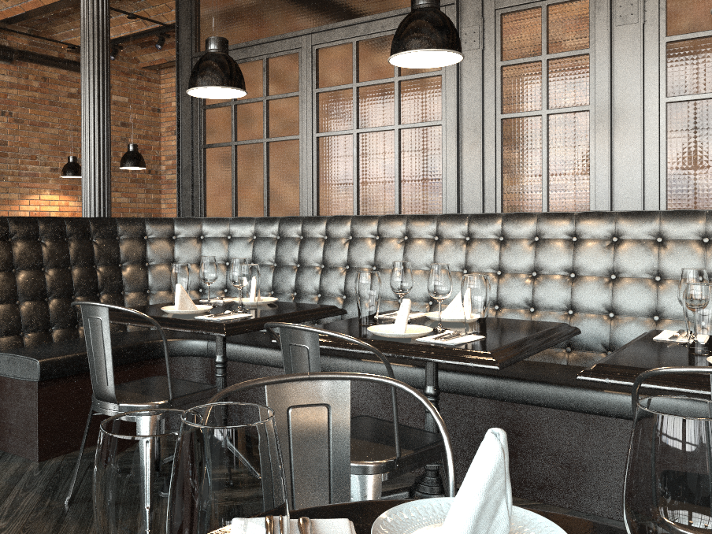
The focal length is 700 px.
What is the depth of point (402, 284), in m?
2.729
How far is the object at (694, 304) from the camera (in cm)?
222.0
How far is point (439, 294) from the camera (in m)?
2.527
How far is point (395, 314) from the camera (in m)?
2.971
